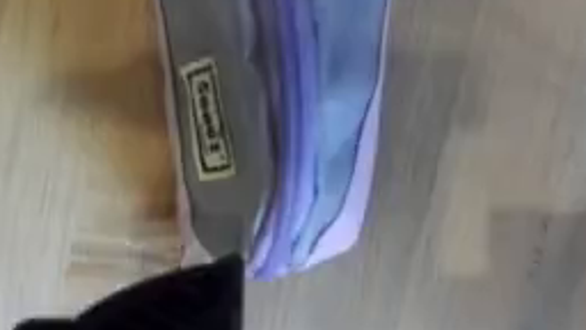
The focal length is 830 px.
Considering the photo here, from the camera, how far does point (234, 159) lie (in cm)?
26.0

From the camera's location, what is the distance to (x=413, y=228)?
34.2cm

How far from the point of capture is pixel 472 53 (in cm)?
34.2

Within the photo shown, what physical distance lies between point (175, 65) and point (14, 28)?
0.319 feet

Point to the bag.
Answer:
[278,42]

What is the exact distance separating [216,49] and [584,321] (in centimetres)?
19.3

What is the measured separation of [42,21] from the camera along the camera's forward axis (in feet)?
1.116

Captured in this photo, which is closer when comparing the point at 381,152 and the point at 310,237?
the point at 310,237

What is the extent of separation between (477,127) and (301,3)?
120 millimetres

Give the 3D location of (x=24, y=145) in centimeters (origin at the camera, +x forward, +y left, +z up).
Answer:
(34.0, 11.1, 0.8)

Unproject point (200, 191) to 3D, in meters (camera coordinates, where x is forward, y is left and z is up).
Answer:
(0.282, 0.032, -0.009)

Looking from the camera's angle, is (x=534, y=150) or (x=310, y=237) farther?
(x=534, y=150)

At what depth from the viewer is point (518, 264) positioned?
342 mm

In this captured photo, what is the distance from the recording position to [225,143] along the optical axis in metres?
0.263

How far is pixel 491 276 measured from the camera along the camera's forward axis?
342 mm

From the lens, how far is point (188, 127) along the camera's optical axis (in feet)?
0.920

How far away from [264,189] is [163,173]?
0.097m
